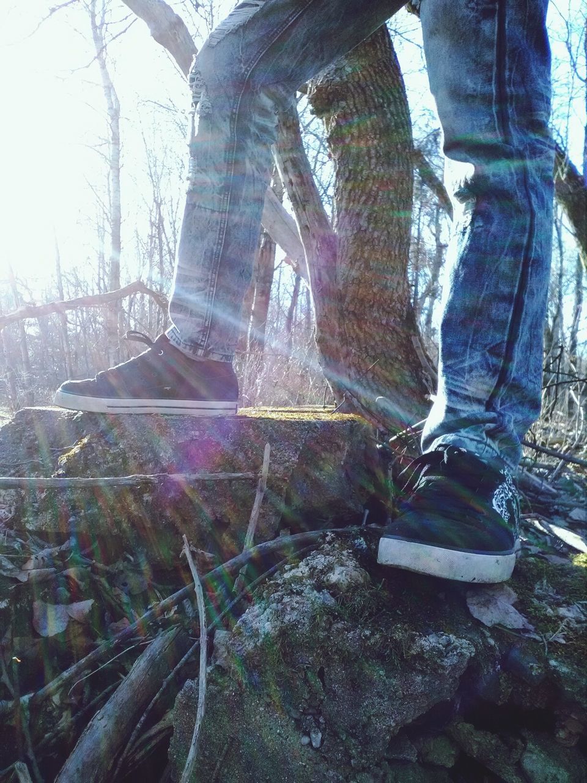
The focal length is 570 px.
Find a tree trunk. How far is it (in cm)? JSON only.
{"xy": [371, 237], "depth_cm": 171.0}
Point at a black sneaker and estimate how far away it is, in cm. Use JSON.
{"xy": [156, 385], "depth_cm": 89.5}
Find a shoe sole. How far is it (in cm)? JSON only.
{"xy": [144, 405], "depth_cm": 88.2}
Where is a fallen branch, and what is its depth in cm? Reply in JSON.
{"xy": [254, 514], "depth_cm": 71.9}
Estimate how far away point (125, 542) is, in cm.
75.5
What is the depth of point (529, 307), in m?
0.71
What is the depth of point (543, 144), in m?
0.71
